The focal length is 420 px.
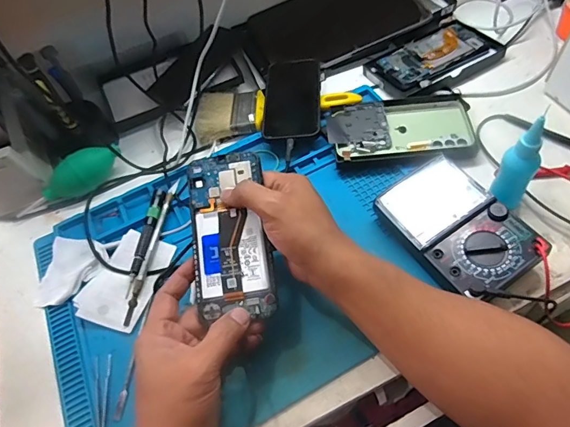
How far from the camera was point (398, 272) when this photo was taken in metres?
0.360

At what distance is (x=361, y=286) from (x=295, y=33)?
1.588ft

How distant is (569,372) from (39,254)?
1.809 feet

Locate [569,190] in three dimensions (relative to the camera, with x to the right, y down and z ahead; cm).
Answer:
(31.6, -2.6, 45.5)

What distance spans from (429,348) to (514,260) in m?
0.131

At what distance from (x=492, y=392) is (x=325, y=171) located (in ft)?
0.987

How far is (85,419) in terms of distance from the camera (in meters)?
0.407

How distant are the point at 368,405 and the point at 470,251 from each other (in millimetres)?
204

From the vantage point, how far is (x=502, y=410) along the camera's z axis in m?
0.316

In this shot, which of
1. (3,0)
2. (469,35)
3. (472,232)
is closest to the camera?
(472,232)

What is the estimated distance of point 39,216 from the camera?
1.797ft

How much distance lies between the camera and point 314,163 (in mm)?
536

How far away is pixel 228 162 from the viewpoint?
421mm

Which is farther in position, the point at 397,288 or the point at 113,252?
the point at 113,252

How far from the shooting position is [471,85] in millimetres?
589

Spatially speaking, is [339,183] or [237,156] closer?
[237,156]

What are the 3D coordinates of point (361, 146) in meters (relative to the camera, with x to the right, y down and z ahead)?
(0.094, -0.083, 0.514)

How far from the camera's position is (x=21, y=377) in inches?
17.30

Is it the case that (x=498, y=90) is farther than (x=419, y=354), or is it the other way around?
(x=498, y=90)

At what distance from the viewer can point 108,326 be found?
0.446m

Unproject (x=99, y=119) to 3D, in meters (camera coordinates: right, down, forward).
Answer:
(-0.253, -0.129, 0.591)

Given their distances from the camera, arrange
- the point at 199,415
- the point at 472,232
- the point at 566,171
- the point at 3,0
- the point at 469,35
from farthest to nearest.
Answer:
the point at 469,35 → the point at 3,0 → the point at 566,171 → the point at 472,232 → the point at 199,415

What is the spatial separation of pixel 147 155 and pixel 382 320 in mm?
408
